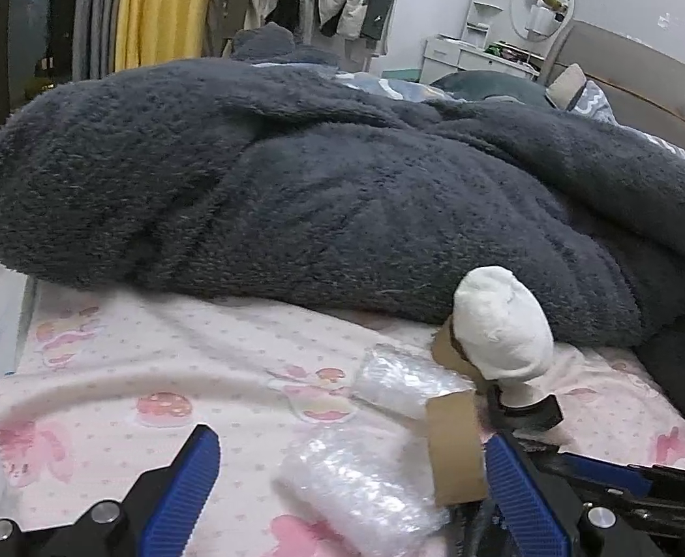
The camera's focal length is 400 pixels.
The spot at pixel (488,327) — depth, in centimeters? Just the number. 20.7
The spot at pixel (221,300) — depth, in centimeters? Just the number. 25.8
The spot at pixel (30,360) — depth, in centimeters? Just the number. 19.3
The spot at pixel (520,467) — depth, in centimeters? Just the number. 9.0
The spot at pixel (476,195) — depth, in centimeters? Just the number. 28.5
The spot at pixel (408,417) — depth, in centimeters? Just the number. 20.0
